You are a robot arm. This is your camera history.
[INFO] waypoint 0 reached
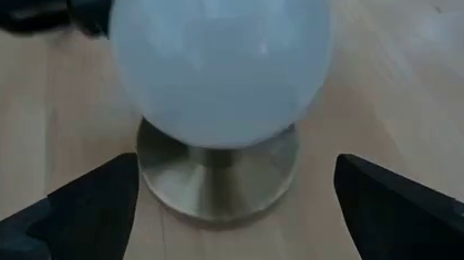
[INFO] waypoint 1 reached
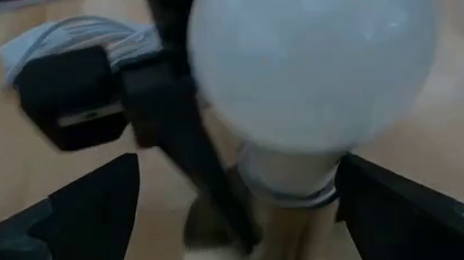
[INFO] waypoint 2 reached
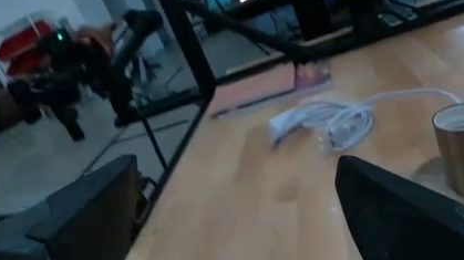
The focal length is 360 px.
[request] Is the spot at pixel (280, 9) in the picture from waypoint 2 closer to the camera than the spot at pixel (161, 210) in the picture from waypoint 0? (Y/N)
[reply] N
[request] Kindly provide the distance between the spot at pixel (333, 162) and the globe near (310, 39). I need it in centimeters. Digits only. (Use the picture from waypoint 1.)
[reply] 4.8
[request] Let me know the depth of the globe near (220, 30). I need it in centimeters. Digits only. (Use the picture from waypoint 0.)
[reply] 11.1
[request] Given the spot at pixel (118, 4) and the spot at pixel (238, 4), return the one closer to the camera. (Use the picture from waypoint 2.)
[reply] spot at pixel (238, 4)
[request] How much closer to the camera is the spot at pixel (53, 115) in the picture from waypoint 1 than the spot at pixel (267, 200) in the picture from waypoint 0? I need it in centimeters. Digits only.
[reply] 6.6
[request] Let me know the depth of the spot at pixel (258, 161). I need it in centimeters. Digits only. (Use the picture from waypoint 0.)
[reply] 22.2
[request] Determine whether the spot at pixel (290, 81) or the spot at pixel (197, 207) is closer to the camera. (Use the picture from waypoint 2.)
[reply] spot at pixel (197, 207)
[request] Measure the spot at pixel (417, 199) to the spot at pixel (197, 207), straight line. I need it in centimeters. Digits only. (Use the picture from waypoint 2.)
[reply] 38.9
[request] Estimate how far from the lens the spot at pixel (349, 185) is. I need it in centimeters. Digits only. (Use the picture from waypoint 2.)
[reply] 10.2
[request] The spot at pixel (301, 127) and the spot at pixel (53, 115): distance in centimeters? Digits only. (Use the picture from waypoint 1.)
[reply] 10.9
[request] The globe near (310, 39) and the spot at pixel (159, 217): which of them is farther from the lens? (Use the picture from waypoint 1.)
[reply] spot at pixel (159, 217)
